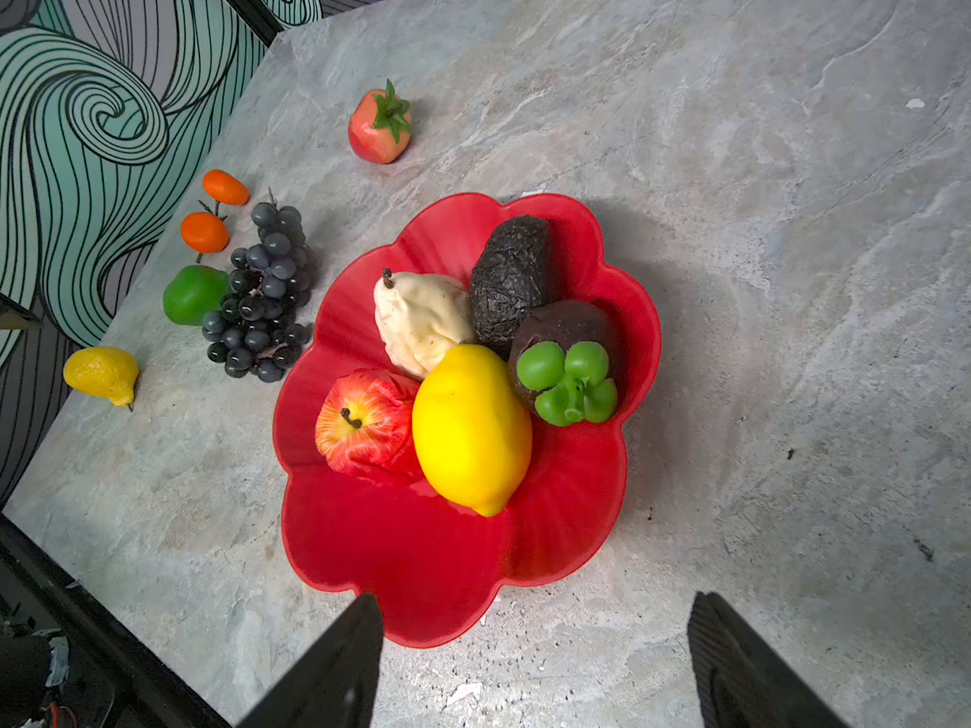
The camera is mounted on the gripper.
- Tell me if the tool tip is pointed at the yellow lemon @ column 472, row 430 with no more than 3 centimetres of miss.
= Nope
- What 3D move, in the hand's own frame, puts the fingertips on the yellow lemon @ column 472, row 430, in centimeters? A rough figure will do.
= left by 3, down by 4, forward by 12
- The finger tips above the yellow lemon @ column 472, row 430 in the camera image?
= Nope
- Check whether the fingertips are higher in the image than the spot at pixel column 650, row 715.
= Yep
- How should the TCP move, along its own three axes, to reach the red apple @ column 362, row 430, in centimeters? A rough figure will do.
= left by 9, down by 4, forward by 14
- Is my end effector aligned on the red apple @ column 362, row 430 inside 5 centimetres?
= Nope
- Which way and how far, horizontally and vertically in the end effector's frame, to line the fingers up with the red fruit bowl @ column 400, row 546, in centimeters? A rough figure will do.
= left by 8, down by 11
